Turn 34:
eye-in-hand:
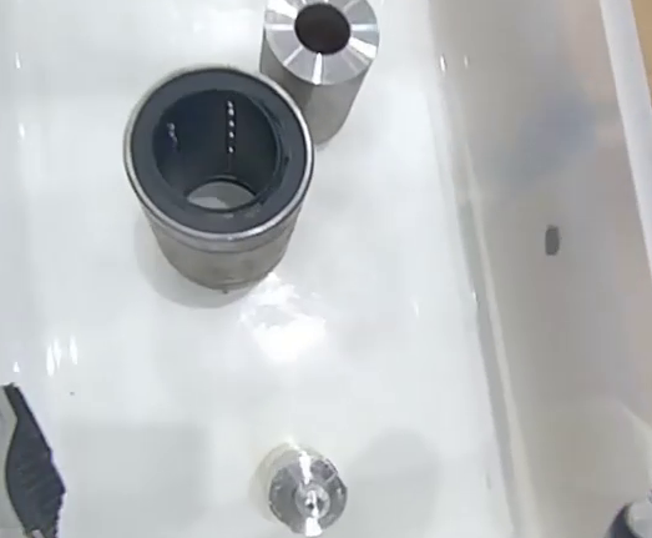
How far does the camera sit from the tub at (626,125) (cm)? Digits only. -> 16.1
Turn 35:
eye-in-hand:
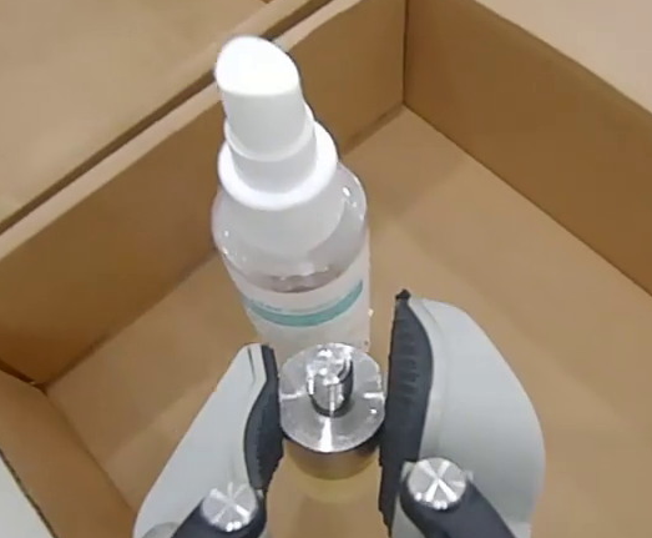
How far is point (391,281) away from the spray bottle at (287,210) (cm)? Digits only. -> 11.9
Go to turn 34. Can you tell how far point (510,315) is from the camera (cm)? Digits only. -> 23.1
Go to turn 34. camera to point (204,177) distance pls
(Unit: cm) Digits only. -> 22.7
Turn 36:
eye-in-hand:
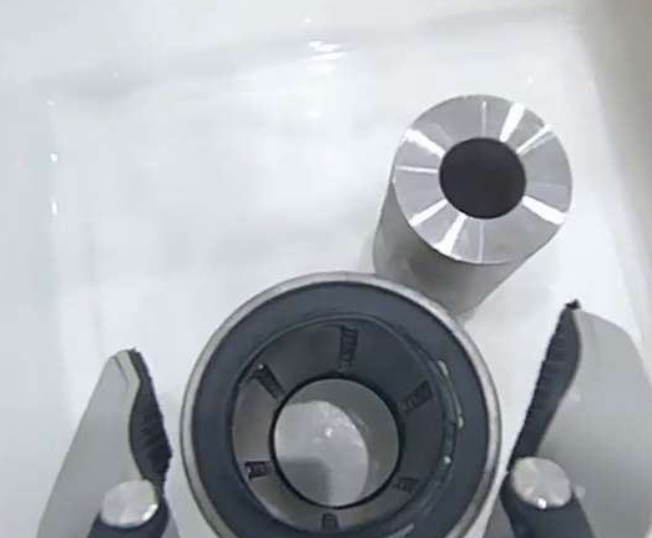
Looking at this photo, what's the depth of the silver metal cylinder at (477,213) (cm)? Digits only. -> 12.7
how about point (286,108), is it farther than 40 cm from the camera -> No.
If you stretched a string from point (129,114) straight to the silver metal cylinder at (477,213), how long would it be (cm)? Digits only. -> 11.5
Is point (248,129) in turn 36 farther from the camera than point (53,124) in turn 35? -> No.
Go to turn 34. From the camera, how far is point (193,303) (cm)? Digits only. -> 22.8
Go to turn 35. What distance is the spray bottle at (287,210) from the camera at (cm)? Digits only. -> 12.8
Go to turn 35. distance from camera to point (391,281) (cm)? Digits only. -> 24.1
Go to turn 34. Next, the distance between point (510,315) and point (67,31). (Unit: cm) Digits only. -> 20.2
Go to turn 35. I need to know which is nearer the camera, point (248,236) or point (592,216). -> point (248,236)
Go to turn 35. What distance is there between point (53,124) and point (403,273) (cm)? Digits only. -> 18.7
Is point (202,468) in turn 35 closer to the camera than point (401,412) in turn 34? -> Yes.
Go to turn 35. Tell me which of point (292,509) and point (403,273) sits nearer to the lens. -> point (292,509)
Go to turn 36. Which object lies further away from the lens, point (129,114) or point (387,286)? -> point (129,114)
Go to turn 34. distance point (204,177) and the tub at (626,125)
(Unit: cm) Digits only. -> 14.3
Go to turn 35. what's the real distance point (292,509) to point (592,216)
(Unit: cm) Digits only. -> 15.9
